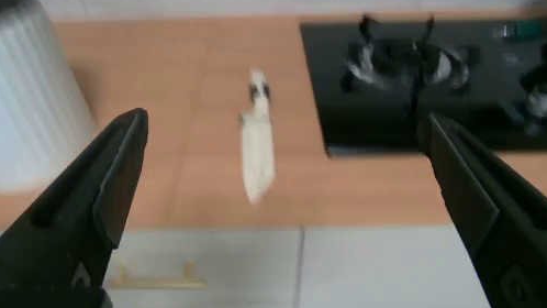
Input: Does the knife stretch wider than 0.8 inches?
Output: Yes.
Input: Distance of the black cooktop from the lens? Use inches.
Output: 21.3 inches.
